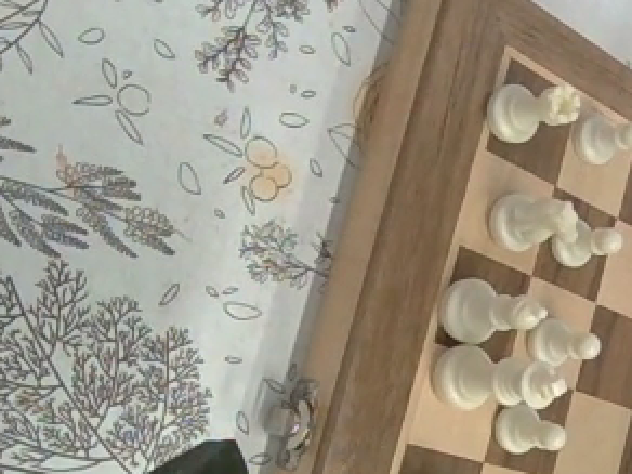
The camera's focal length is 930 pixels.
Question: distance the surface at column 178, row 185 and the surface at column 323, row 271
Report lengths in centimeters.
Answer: ~4.9 cm

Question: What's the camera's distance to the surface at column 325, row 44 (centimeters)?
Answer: ~29.0 cm

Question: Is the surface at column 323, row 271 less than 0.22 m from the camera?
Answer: no

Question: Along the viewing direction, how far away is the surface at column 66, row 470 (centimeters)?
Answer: ~25.0 cm

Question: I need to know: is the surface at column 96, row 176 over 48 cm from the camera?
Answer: no

